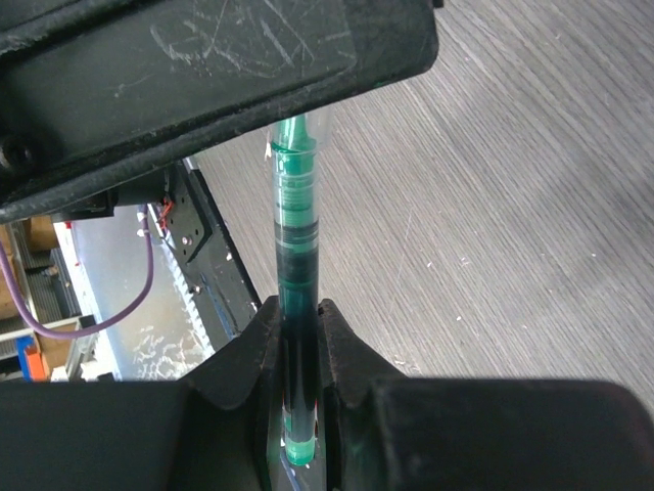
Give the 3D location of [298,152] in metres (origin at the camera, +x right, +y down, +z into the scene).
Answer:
(-0.005, -0.018, 0.084)

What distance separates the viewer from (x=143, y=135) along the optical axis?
0.07 m

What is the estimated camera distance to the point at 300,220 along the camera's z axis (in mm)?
92

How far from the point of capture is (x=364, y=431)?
46 mm

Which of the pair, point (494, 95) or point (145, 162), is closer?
point (145, 162)

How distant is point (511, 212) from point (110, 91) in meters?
0.20

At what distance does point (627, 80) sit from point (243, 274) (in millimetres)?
320

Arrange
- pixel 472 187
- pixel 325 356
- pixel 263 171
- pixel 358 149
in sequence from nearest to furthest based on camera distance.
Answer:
pixel 325 356 → pixel 472 187 → pixel 358 149 → pixel 263 171

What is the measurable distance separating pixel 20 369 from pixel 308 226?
4.23 meters

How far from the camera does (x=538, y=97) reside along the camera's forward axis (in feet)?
0.68

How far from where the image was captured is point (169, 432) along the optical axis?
0.04 meters

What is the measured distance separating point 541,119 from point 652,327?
10.1cm

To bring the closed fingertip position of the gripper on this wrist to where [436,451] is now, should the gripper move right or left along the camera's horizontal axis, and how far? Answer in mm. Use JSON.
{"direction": "right", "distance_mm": 17}

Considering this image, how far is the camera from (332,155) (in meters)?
0.30

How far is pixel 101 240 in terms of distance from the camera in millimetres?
700

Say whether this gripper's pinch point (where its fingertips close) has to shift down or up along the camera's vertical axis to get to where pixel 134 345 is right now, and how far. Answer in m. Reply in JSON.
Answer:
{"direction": "down", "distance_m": 0.133}

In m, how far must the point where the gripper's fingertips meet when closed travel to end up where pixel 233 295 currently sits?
0.29

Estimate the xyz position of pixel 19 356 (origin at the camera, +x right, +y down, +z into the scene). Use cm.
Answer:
(-238.8, 86.2, 329.1)

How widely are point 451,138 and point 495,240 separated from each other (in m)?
0.06

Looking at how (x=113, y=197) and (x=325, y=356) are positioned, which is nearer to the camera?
(x=325, y=356)

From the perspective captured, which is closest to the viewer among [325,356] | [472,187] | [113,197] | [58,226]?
[325,356]

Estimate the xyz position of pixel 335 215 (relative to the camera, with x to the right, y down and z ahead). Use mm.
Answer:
(6, -21, 312)

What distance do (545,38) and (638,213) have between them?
86 mm

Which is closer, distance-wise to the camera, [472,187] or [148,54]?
[148,54]

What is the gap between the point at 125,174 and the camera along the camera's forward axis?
2.84 inches

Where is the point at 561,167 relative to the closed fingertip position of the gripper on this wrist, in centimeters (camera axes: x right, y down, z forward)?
(11.6, -5.5, 5.5)

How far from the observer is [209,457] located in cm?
5.0
